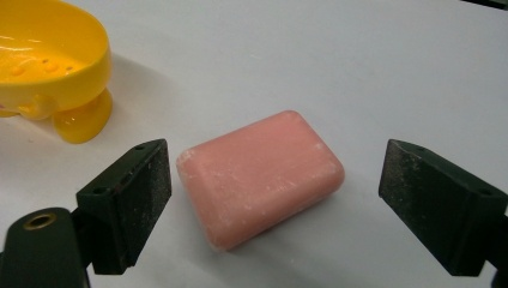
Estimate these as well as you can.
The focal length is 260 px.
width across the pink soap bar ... 2 inches.
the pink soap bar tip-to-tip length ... 3 inches.
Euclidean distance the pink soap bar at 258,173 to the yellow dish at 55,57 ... 6 inches.
